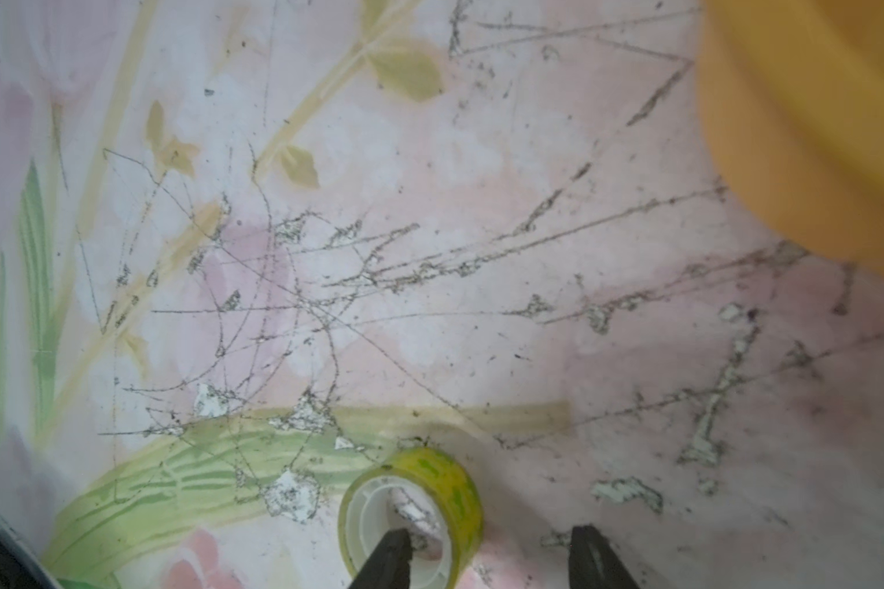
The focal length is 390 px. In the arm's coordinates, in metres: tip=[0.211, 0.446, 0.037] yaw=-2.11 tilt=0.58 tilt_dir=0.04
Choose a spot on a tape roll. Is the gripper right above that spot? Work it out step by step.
Tape roll: at (455, 485)
Going straight down, the gripper lands at: (512, 513)
Error right in the picture ≈ -0.015 m
Error up in the picture ≈ 0.009 m
Picture right, in the arm's axes = (cos(yaw), sin(yaw)) = (cos(-2.11), sin(-2.11)) = (-0.513, -0.858)
Picture up, in the arm's axes = (-sin(yaw), cos(yaw)) = (0.858, -0.513)
Move = error right × picture right + error up × picture up = -0.015 × (-0.513, -0.858) + 0.009 × (0.858, -0.513) = (0.015, 0.008) m
Goal = tip + move = (0.211, 0.446) + (0.015, 0.008) = (0.226, 0.454) m
Distance to move = √(0.015² + 0.008²) = 0.017 m
Lined up (within 0.02 m)? 0.017 < 0.02, so yes
